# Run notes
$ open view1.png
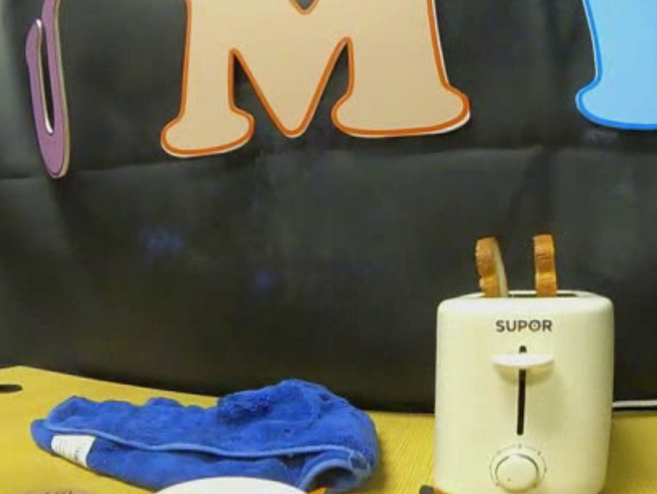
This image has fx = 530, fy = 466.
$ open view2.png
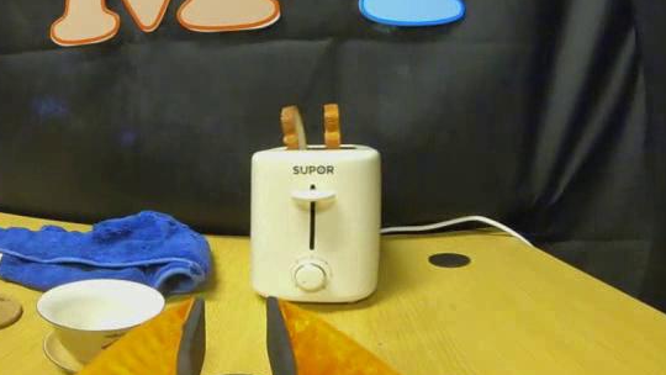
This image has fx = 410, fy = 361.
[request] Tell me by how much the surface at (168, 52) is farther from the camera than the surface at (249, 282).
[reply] ~3.0 inches.
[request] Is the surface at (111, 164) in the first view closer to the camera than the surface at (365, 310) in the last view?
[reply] No.
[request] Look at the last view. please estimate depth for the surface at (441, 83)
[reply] ~21.9 inches.
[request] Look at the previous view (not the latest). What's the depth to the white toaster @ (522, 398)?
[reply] ~11.9 inches.
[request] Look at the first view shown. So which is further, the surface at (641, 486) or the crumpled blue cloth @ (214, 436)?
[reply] The crumpled blue cloth @ (214, 436).
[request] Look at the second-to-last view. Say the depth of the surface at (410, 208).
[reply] ~22.1 inches.
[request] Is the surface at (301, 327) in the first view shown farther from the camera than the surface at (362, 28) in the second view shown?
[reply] Yes.
